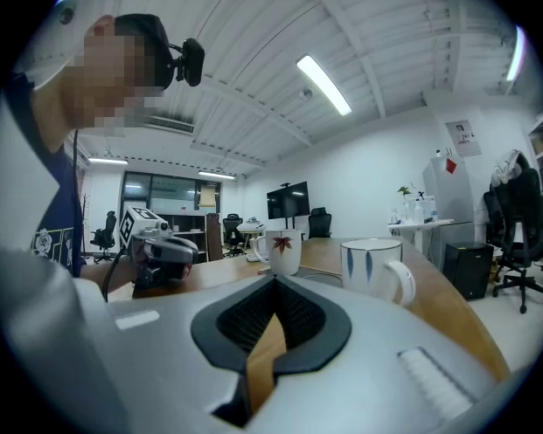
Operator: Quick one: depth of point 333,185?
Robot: 261 cm from the camera.
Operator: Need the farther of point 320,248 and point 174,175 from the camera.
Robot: Looks like point 174,175.
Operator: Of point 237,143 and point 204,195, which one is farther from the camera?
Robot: point 204,195
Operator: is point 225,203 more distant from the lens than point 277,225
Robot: Yep
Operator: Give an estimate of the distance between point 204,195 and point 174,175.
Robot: I get 126 cm.
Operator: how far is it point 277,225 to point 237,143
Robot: 248 cm
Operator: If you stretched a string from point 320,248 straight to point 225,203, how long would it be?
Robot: It's about 464 cm.
